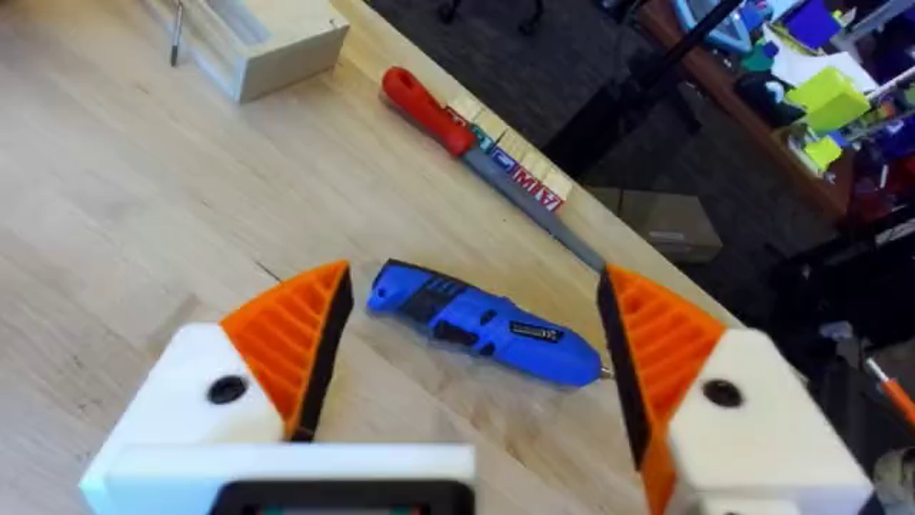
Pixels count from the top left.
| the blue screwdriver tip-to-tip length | 198 mm |
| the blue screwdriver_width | 49 mm |
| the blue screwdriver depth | 395 mm |
